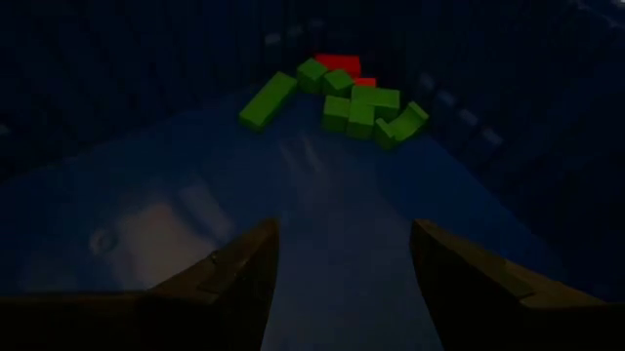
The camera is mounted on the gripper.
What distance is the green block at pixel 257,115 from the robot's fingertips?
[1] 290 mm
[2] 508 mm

[1] 290 mm

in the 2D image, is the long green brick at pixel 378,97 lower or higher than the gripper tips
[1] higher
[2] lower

[1] higher

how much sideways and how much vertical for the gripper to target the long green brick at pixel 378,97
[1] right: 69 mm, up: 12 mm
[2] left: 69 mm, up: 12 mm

[1] right: 69 mm, up: 12 mm

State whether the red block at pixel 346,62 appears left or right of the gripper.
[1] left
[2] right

[2] right

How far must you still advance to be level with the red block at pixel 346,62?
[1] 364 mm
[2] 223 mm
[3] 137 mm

[1] 364 mm

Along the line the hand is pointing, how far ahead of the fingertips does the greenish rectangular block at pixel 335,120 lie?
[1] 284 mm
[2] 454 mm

[1] 284 mm

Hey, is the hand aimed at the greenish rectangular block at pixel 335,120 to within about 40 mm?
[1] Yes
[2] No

[1] Yes

